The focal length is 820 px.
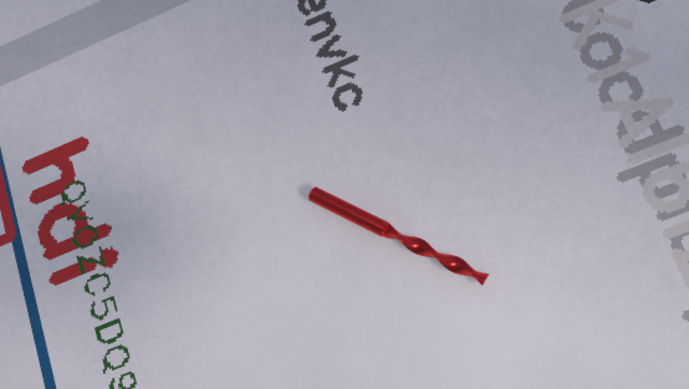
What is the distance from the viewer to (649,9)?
0.238 m

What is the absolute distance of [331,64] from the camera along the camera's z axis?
0.256m

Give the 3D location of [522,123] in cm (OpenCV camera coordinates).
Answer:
(5.2, -2.0, 23.8)

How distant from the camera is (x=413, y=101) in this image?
0.247 m

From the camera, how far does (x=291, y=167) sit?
0.823 feet

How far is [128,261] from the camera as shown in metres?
0.255

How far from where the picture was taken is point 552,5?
245 mm

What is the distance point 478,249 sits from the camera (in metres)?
0.232

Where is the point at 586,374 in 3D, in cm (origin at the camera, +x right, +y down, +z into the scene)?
(6.4, 4.8, 21.8)

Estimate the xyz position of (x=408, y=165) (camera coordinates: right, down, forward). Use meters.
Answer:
(0.019, -0.008, 0.243)

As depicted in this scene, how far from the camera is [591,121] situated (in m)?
0.234

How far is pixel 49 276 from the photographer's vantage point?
10.24 inches
